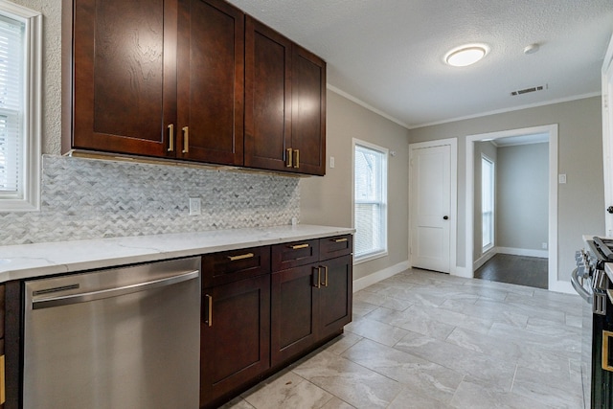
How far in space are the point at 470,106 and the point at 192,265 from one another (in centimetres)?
427

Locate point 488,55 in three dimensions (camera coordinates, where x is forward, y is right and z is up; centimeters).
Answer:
(259, 167, 137)

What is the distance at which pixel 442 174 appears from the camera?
4.71 m

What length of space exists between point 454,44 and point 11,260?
10.5 ft

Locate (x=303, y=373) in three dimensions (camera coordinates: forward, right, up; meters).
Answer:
(1.98, -0.02, -1.18)

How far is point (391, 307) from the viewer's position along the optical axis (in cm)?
317

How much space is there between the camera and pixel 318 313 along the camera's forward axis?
2.19 meters

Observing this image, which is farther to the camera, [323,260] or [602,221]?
[602,221]

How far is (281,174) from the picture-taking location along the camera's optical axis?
2.55 meters

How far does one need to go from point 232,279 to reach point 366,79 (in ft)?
8.57

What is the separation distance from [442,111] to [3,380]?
16.2 feet

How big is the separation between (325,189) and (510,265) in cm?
446

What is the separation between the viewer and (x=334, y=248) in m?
2.35

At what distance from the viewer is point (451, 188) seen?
15.1 ft

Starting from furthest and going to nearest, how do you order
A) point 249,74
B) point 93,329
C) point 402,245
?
point 402,245 → point 249,74 → point 93,329

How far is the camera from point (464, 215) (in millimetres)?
4508

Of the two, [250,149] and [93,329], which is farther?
[250,149]

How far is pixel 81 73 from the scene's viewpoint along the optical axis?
4.40 feet

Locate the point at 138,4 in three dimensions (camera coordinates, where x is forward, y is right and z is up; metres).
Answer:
(1.52, -0.90, 1.08)

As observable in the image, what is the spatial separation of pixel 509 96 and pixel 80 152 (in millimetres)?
4471

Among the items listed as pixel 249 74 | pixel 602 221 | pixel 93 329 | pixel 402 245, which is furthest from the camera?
pixel 402 245

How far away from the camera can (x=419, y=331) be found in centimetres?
260

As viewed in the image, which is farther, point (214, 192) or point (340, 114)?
point (340, 114)
